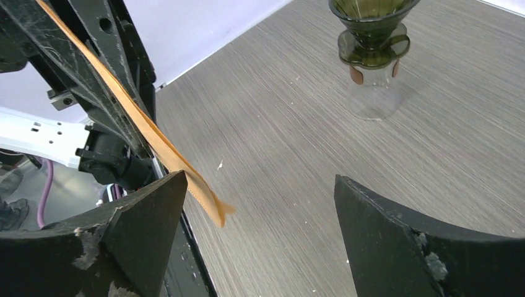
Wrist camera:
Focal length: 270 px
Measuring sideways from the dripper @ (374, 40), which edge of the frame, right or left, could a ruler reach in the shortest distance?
Right
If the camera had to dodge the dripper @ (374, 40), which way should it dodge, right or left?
Left
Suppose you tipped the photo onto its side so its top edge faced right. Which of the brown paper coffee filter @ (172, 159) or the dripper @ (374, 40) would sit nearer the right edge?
The dripper
